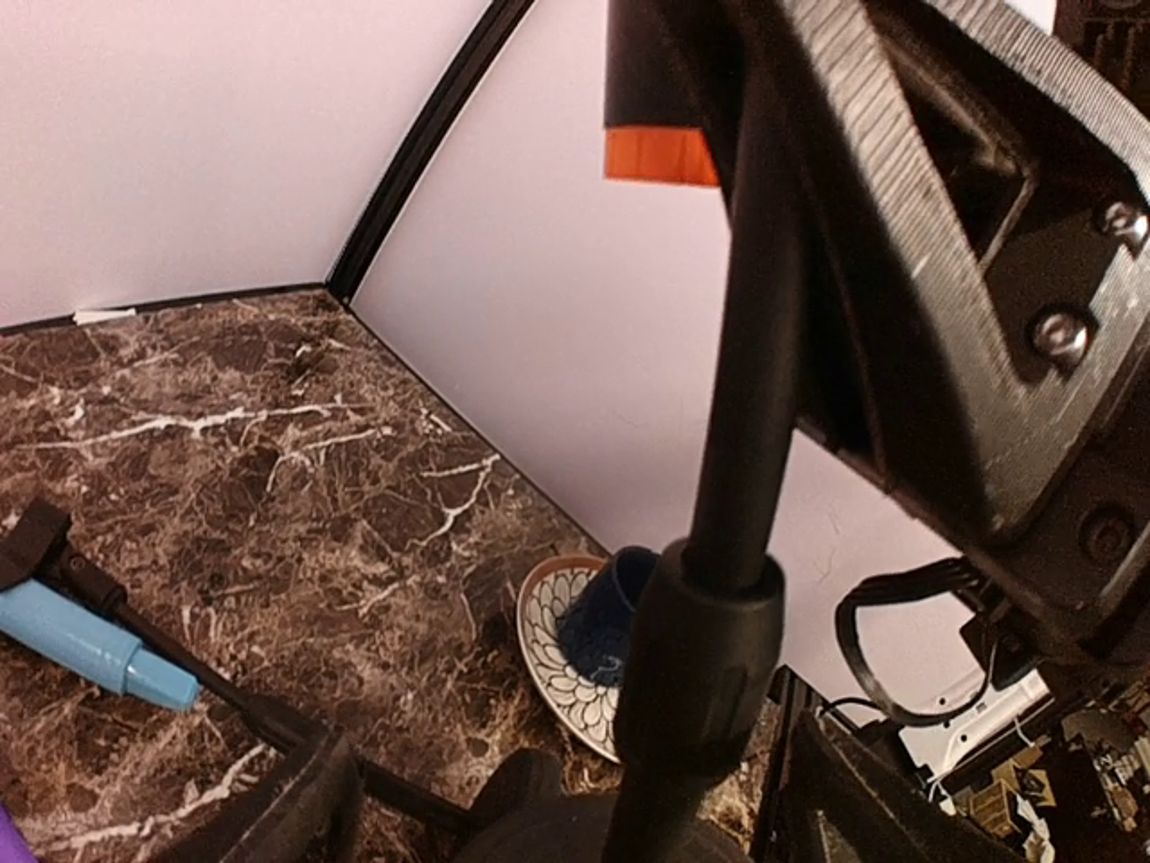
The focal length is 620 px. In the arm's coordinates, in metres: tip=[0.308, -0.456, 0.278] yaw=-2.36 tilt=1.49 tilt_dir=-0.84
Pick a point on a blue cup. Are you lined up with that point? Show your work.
Blue cup: at (597, 621)
Spot straight below the gripper: (574, 761)
Offset right in the picture ~ 0.156 m
Offset up in the picture ~ 0.268 m
Picture right, in the arm's axes = (cos(yaw), sin(yaw)) = (cos(-2.36), sin(-2.36)) = (-0.710, -0.704)
Picture up, in the arm's axes = (-sin(yaw), cos(yaw)) = (0.704, -0.710)
Move = offset right * picture right + offset up * picture up = 0.156 * (-0.710, -0.704) + 0.268 * (0.704, -0.710) = (0.078, -0.300) m
New position = tip + move = (0.308, -0.456) + (0.078, -0.300) = (0.386, -0.756) m
Distance to move = sqrt(0.078**2 + (-0.300)**2) = 0.310 m
Lined up (within 0.02 m)? 0.310 >= 0.02, so no
